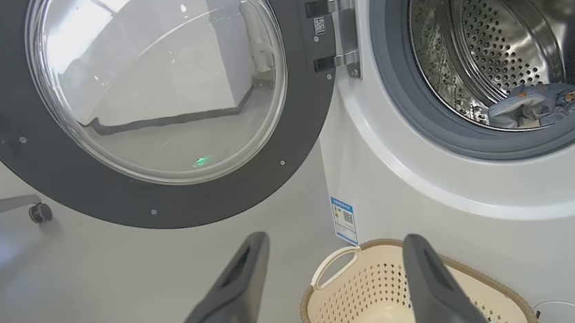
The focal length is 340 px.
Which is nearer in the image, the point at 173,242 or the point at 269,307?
the point at 269,307

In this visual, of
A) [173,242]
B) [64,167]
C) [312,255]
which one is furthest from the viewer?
[173,242]

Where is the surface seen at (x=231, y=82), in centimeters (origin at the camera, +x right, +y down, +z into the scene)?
(-6.9, -9.9, 44.4)

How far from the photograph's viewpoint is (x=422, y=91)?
19.96 inches

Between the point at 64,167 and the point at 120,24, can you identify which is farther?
the point at 64,167

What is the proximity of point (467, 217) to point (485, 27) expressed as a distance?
41.8 cm

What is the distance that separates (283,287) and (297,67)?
43.6 centimetres

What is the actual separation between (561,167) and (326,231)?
53.6 centimetres

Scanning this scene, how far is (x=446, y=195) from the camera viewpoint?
482mm

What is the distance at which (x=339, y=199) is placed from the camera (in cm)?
68.5

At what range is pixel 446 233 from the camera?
19.53 inches

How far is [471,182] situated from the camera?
17.61 inches

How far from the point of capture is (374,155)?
0.553m

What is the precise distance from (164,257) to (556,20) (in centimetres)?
97.0

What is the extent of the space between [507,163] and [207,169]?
0.401 m

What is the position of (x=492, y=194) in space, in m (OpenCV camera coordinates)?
(0.276, 0.044, 0.427)

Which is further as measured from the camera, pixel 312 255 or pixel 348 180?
pixel 312 255

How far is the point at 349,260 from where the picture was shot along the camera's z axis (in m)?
0.562

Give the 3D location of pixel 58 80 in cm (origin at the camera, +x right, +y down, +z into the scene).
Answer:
(-23.6, -8.4, 37.6)

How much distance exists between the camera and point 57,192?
441 millimetres

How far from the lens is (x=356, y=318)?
556mm

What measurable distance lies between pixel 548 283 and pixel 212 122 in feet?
1.611

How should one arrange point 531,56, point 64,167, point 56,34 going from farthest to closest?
1. point 531,56
2. point 64,167
3. point 56,34
